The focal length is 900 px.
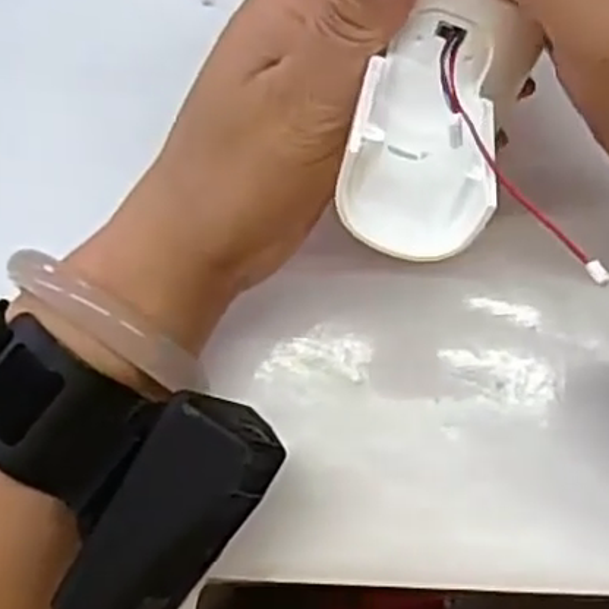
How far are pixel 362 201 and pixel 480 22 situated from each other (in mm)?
57

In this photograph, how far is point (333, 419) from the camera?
0.992 ft

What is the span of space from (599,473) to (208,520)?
5.17 inches

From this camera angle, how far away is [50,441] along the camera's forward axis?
0.823 feet

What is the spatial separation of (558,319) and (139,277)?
14.3cm

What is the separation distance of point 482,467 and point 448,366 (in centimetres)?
3.5

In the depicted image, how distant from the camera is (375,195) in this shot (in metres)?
0.220

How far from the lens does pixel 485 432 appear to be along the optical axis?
0.980 feet

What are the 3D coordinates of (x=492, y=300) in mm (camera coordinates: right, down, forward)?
(66, -2, 310)

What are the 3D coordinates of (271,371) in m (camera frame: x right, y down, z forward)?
(-0.010, 0.022, 0.307)

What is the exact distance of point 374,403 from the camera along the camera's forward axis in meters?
0.304

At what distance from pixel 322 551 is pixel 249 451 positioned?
7.0cm

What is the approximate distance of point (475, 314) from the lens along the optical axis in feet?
1.017

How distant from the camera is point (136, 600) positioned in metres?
0.255

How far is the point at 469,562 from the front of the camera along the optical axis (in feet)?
0.964

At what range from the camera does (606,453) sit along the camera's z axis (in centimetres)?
29.4

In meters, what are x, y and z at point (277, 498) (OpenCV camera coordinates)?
(-0.008, 0.062, 0.295)
